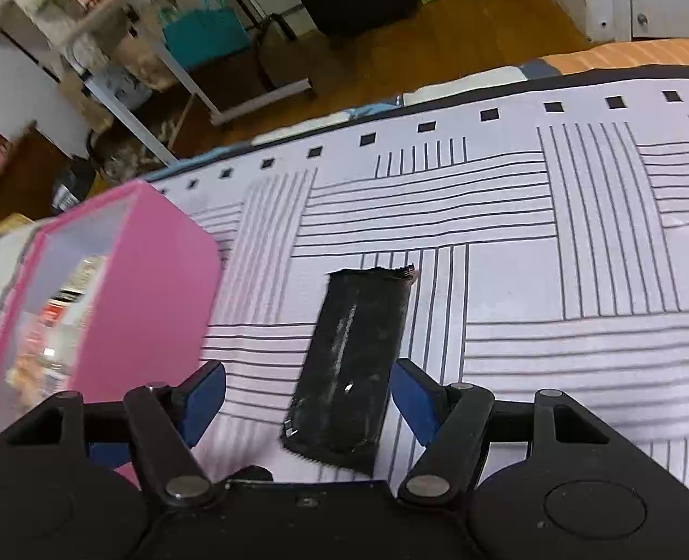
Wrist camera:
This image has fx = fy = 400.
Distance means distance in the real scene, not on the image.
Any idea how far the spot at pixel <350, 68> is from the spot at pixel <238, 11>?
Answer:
About 20.0 inches apart.
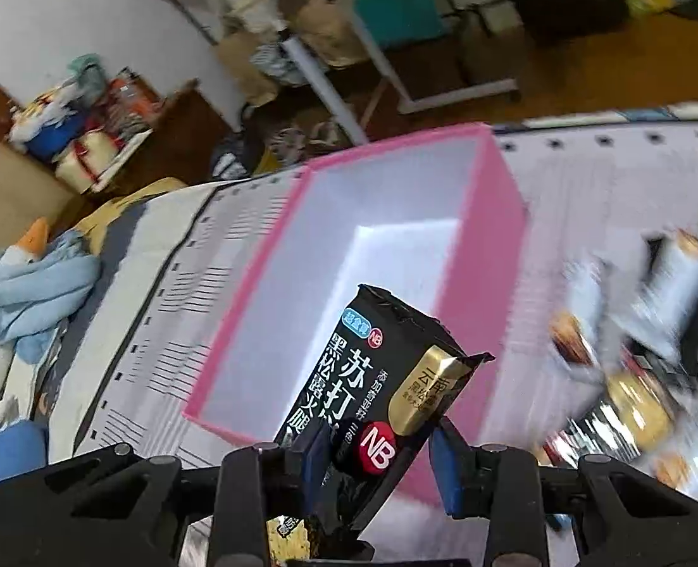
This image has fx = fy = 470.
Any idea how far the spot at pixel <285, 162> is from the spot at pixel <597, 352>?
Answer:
About 56.7 inches apart.
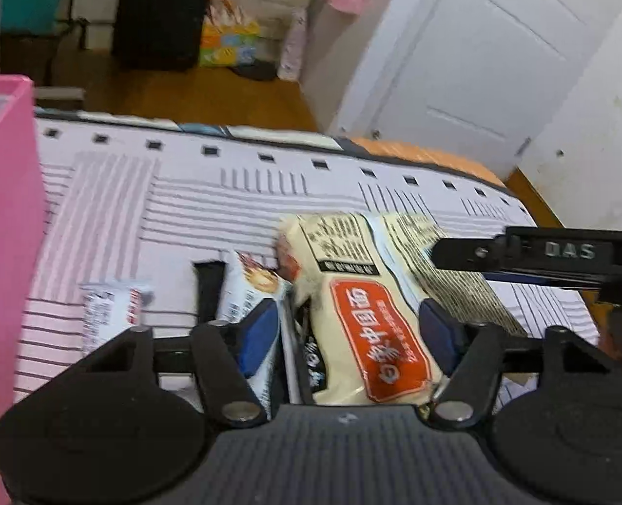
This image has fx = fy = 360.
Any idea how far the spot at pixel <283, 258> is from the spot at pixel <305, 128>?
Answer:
About 44.5 inches apart.
